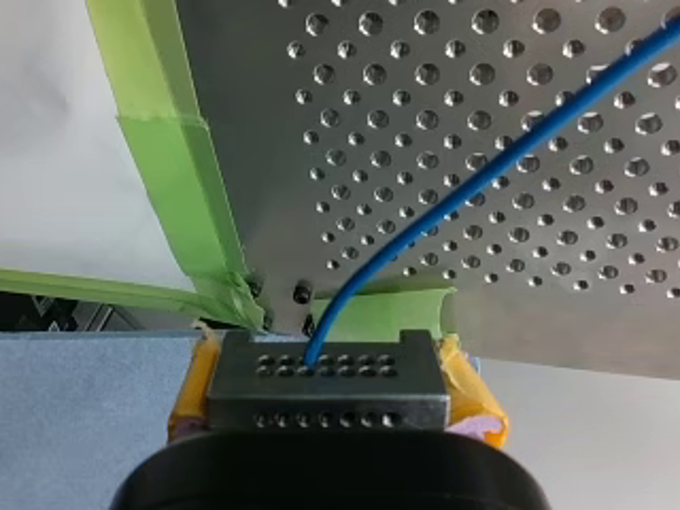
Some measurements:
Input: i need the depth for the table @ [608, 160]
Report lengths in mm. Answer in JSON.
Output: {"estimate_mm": 259}
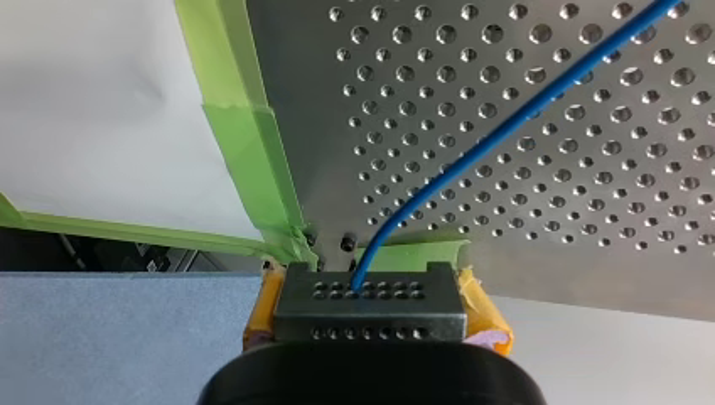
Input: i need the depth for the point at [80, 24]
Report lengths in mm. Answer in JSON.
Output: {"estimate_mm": 283}
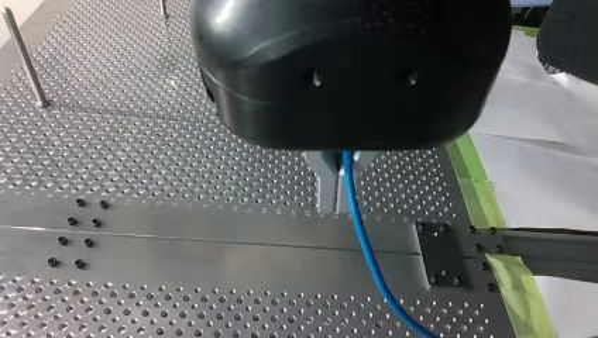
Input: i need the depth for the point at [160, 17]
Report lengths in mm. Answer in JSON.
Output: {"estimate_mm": 900}
